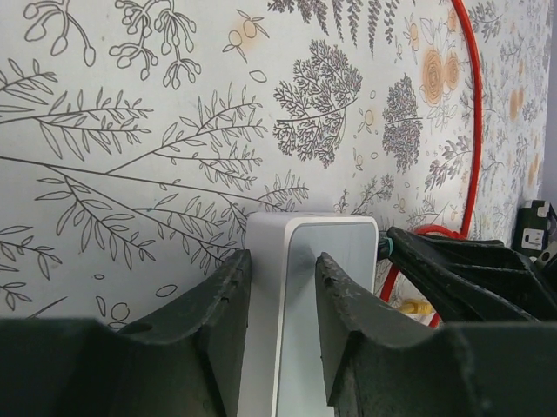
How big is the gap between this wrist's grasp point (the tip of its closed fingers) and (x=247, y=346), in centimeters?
3.9

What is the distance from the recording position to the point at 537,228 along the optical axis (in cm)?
51.3

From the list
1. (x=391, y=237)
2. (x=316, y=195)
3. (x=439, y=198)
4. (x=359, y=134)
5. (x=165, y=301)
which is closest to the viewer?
(x=165, y=301)

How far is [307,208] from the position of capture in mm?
182

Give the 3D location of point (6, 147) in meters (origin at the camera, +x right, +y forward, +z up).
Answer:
(-0.067, 0.093, 0.015)

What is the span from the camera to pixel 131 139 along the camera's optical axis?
116 millimetres

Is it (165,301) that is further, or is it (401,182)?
(401,182)

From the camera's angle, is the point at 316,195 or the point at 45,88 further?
the point at 316,195

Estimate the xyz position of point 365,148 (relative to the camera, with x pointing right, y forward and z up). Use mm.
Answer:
(51, 215, 35)

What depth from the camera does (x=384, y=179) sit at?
235 mm

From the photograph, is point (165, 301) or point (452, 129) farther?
point (452, 129)

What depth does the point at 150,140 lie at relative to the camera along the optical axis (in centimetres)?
12.0

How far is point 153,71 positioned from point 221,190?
0.154ft

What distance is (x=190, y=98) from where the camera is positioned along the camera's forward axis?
130 mm

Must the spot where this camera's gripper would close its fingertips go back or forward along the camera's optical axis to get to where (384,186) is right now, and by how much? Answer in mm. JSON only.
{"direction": "forward", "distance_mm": 87}

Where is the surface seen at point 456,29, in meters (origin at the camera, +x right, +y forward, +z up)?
(0.145, 0.300, 0.145)

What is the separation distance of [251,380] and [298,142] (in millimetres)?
106

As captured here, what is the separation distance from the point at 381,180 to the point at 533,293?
104 millimetres

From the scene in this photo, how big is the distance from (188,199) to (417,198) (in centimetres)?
19.5

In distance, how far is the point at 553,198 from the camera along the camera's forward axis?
693 mm

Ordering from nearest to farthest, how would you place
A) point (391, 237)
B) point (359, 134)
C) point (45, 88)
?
point (45, 88) → point (359, 134) → point (391, 237)

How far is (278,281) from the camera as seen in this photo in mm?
142

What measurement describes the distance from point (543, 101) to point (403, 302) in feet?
1.778

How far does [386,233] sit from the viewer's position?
23.6cm

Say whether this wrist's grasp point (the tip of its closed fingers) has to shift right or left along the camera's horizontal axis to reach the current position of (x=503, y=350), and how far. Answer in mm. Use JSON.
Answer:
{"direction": "right", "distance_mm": 18}

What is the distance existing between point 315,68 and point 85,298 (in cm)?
13.6

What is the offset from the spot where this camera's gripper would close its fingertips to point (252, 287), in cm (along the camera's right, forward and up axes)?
(-1.2, 0.1, -1.1)
